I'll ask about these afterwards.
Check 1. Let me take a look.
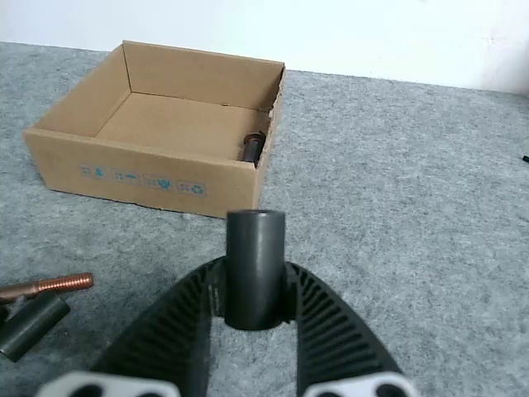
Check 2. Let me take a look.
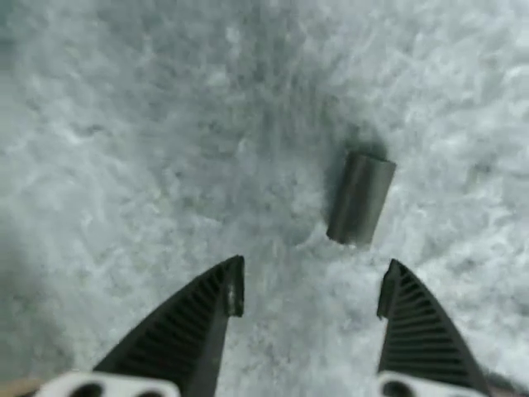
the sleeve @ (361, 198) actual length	0.034 m
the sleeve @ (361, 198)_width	0.018 m
